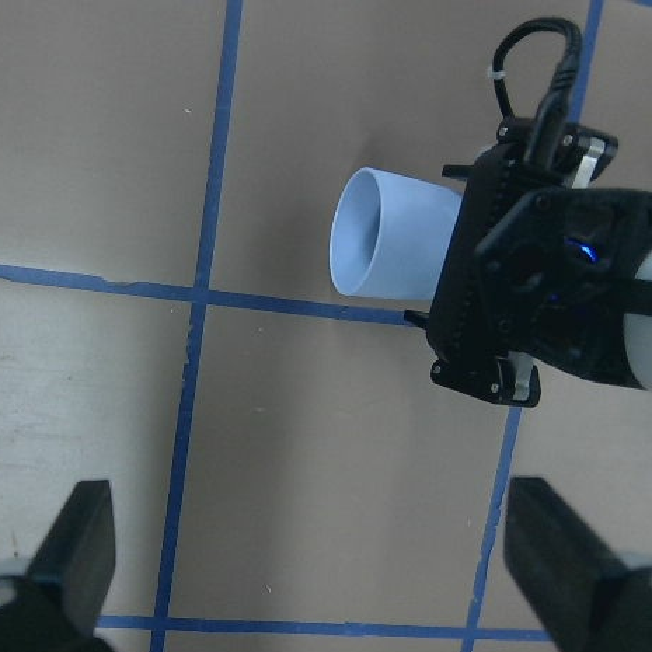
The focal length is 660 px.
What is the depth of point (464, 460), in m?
0.481
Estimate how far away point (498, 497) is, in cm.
49.1
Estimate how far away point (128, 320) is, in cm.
42.9
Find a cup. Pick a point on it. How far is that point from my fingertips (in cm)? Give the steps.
Where the fingertips would meet: pixel (308, 493), depth ≈ 15.9 cm
Cup: pixel (389, 232), depth ≈ 36.6 cm
Forward = object depth − fingertip depth = 36.6 − 15.9 = 20.7 cm
Right of the fingertips ≈ 6.0 cm
Down from the fingertips ≈ -9.6 cm
Total distance = √(forward² + right² + down²) = √(20.7² + 6.0² + (-9.6)²) = 23.6 cm
